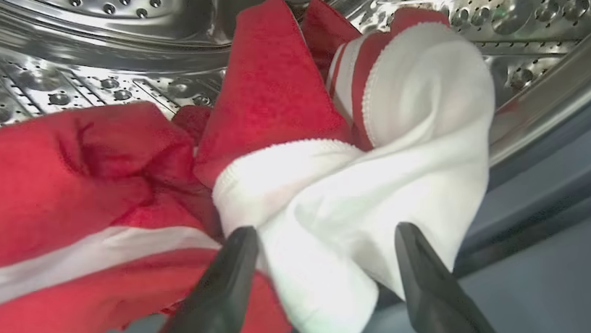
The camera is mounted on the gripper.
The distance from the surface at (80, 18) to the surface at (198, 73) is 108 millimetres.
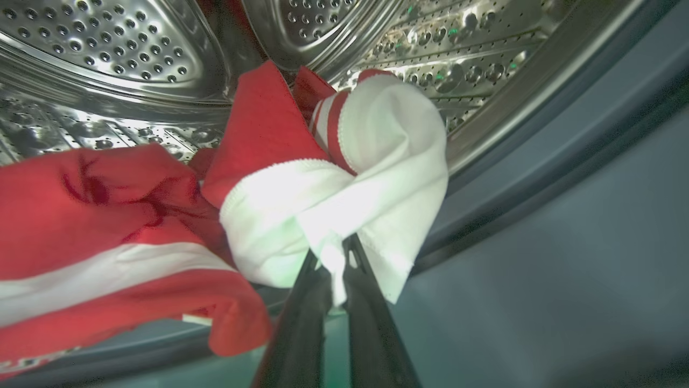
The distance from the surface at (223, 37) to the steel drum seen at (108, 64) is 131 millimetres.
